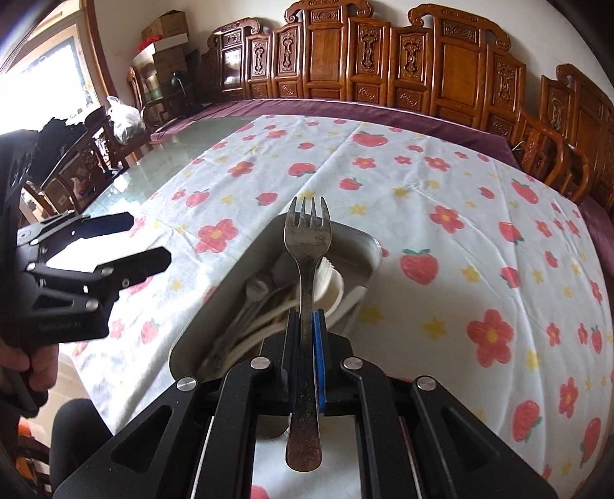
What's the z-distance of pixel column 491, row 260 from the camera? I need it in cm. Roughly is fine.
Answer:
About 25 centimetres
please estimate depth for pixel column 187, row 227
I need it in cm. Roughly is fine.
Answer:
About 35 centimetres
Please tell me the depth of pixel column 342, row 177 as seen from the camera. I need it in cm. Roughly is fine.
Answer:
About 38 centimetres
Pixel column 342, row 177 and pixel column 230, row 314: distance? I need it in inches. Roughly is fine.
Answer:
About 11 inches
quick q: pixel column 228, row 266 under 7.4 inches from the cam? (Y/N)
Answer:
N
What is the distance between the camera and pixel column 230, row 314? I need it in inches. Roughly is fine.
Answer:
About 9 inches
